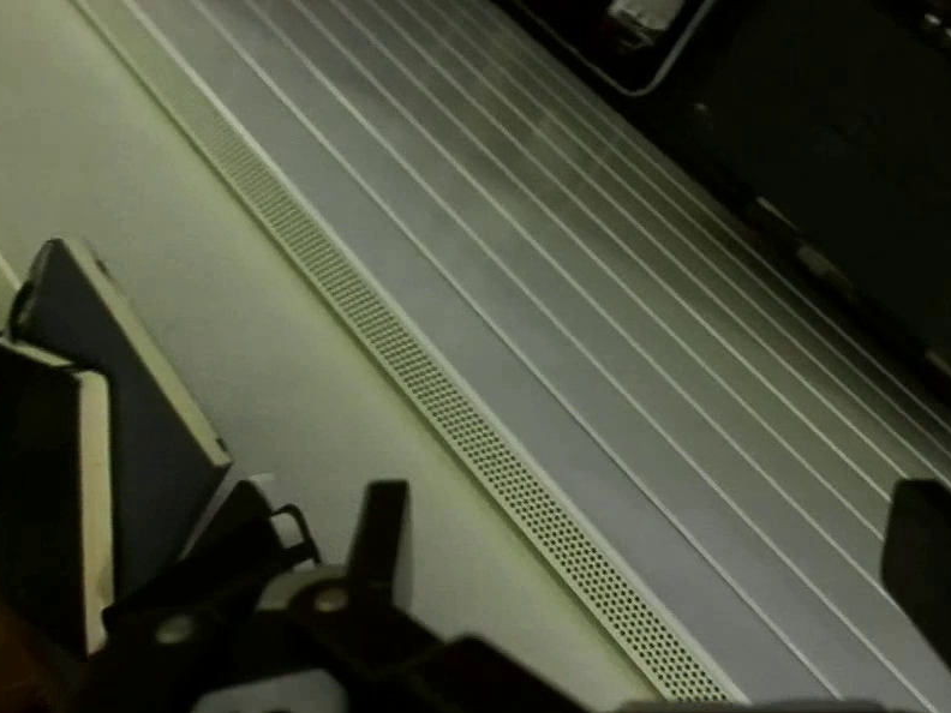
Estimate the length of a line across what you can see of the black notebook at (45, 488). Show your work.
Actual size ≈ 14.6 cm
Edges: (42, 349), (49, 636)
Size in pixels = √((49 - 42)² + (636 - 349)²) = 287 px
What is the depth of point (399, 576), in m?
0.130
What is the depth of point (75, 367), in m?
0.400
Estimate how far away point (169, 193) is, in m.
0.612
